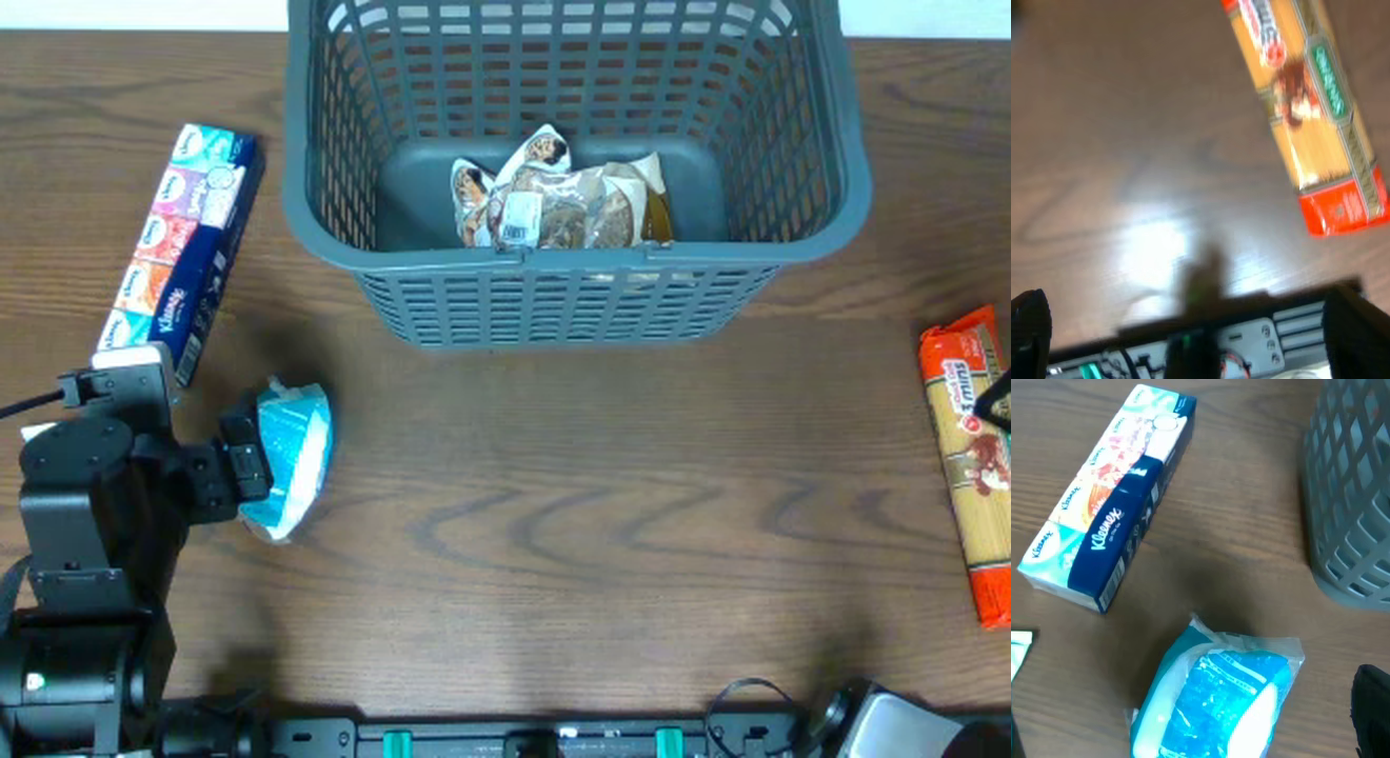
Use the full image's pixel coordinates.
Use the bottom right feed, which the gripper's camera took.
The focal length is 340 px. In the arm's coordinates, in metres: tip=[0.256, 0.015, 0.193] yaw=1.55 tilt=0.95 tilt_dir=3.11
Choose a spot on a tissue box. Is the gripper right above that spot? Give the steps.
Tissue box: pixel (1111, 500)
Going straight down, the gripper lands at: (1152, 727)
Error right in the picture ~ -0.042 m
Error up in the picture ~ 0.188 m
Picture right, in the arm's axes = (cos(yaw), sin(yaw)) = (cos(1.55), sin(1.55)) = (0.021, 1.000)
Picture up, in the arm's axes = (-sin(yaw), cos(yaw)) = (-1.000, 0.021)
Move = error right * picture right + error up * picture up = -0.042 * (0.021, 1.000) + 0.188 * (-1.000, 0.021) = (-0.189, -0.038) m
Target = tip + move = (0.256, 0.015) + (-0.189, -0.038) = (0.067, -0.023) m
Distance to move = sqrt((-0.189)**2 + (-0.038)**2) = 0.193 m
Lined up (within 0.02 m)? 0.193 >= 0.02, so no
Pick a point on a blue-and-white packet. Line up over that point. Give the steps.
Blue-and-white packet: pixel (1216, 699)
Going straight down, the gripper lands at: (1152, 727)
Error right in the picture ~ 0.046 m
Error up in the picture ~ 0.019 m
Picture right, in the arm's axes = (cos(yaw), sin(yaw)) = (cos(1.55), sin(1.55)) = (0.021, 1.000)
Picture up, in the arm's axes = (-sin(yaw), cos(yaw)) = (-1.000, 0.021)
Move = error right * picture right + error up * picture up = 0.046 * (0.021, 1.000) + 0.019 * (-1.000, 0.021) = (-0.018, 0.046) m
Target = tip + move = (0.256, 0.015) + (-0.018, 0.046) = (0.238, 0.061) m
Distance to move = sqrt((-0.018)**2 + 0.046**2) = 0.049 m
Lined up before moving (within 0.02 m)? 0.049 >= 0.02, so no
